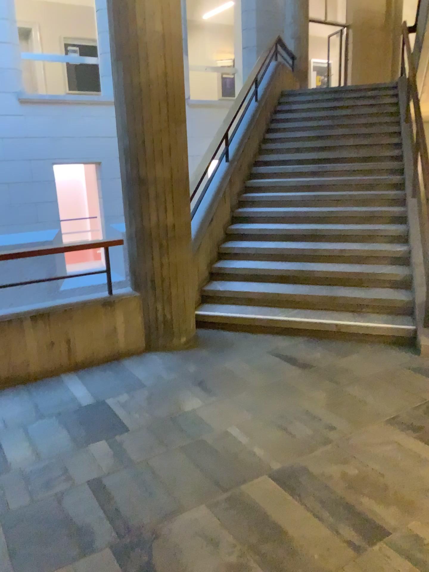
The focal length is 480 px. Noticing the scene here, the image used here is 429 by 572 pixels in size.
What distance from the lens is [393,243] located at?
15.5 feet

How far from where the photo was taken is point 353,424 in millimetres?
2762

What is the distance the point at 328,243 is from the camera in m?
4.99

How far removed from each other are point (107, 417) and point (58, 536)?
94 cm

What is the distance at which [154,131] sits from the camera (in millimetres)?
3479

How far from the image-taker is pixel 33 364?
3492 mm

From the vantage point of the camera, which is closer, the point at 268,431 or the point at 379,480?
the point at 379,480

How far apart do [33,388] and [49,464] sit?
3.15 feet

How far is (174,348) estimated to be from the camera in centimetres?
396

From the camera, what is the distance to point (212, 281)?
4875 millimetres

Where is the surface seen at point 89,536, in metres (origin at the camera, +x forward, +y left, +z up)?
(1.99, 0.52, -1.08)

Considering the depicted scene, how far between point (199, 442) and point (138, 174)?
2024mm

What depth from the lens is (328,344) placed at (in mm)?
3975

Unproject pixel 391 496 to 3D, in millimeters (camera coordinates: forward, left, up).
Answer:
(2170, -810, -988)

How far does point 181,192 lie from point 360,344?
6.30 ft

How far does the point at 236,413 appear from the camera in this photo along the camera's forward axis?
2934mm

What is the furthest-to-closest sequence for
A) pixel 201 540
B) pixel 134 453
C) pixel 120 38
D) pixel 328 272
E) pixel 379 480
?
pixel 328 272 → pixel 120 38 → pixel 134 453 → pixel 379 480 → pixel 201 540

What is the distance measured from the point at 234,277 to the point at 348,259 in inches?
45.4

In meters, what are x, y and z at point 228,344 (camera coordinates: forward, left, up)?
(4.08, -0.12, -0.55)

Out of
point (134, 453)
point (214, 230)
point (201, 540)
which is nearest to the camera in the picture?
point (201, 540)

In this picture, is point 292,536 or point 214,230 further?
point 214,230

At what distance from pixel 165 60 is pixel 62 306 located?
1.93 meters
